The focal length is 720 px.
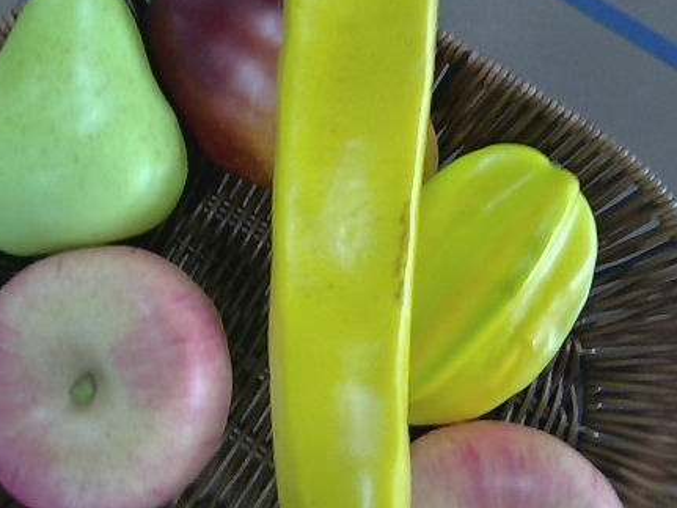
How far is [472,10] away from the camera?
0.314m

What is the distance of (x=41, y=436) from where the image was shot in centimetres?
20.5

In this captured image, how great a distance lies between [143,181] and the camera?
0.223m

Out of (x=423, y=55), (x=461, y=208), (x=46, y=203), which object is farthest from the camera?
(x=461, y=208)

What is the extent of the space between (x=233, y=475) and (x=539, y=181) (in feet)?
0.506

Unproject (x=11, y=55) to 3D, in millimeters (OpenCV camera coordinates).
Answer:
(-102, -62, 219)

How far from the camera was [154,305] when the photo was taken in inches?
8.43

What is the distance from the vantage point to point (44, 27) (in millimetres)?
217

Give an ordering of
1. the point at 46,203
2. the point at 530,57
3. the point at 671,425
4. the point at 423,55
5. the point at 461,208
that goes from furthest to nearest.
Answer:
the point at 530,57, the point at 671,425, the point at 461,208, the point at 46,203, the point at 423,55

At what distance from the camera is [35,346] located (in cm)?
20.9

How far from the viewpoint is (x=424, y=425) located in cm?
24.7

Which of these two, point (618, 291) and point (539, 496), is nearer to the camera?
point (539, 496)

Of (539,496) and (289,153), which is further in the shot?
(539,496)

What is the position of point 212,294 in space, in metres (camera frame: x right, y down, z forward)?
(-0.049, 0.016, 0.279)

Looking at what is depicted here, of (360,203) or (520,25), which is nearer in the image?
(360,203)

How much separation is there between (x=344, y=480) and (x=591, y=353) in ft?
0.561

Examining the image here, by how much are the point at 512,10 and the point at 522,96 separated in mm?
71

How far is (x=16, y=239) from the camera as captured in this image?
223 millimetres

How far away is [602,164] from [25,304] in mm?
205

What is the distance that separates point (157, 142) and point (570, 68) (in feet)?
0.618

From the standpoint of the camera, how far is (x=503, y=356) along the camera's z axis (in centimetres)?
22.9

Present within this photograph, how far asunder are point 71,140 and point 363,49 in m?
0.109

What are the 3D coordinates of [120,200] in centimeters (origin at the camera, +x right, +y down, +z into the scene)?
(-6.7, -1.6, 22.0)
